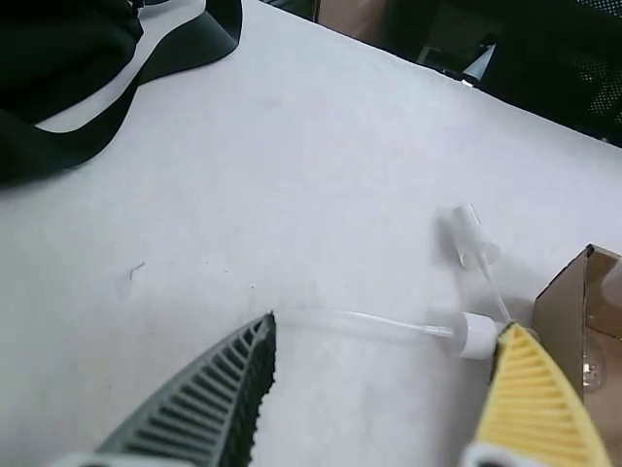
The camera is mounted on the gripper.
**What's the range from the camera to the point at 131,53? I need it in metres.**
Maybe 0.258 metres.

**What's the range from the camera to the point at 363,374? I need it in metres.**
Maybe 0.182 metres.

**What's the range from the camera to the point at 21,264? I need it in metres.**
Maybe 0.179 metres.

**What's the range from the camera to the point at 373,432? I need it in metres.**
Maybe 0.170 metres.

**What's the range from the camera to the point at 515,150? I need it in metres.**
Maybe 0.285 metres.

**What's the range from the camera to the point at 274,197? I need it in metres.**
Maybe 0.224 metres.

